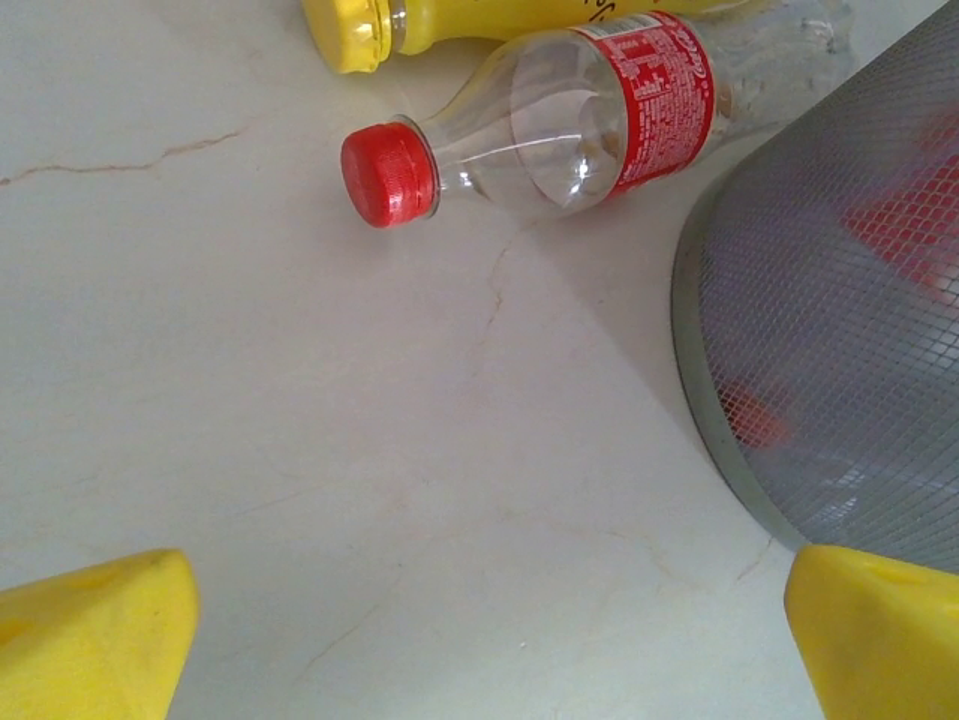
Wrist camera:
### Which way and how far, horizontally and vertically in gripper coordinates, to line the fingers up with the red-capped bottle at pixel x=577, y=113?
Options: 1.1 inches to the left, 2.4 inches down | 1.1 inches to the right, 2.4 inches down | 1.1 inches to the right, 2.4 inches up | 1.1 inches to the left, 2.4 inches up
1.1 inches to the right, 2.4 inches up

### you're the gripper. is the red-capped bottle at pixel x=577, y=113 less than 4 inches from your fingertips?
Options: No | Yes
No

